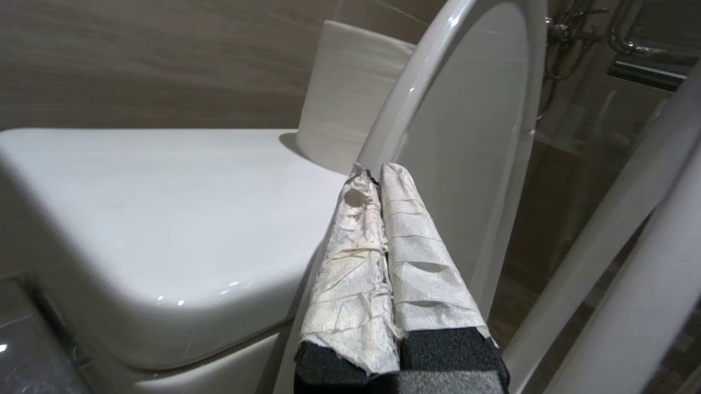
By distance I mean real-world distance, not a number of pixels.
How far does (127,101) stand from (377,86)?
22.4 cm

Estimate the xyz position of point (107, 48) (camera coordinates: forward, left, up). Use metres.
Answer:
(0.306, 0.194, 0.119)

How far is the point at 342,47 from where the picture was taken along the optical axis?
0.867 feet

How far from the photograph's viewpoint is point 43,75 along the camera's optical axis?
279 mm

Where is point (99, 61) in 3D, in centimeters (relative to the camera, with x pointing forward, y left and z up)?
(30.5, 20.0, 10.8)

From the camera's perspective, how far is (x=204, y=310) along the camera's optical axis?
13.7cm

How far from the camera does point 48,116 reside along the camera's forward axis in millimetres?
292

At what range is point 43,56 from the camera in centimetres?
27.3

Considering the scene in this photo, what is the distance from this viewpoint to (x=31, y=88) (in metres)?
0.276

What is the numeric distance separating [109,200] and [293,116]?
0.355m

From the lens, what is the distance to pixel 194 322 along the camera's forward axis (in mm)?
134

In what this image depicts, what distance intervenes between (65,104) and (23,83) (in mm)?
30

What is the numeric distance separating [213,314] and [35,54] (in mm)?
260

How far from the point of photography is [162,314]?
0.419ft

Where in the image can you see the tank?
[134, 219]
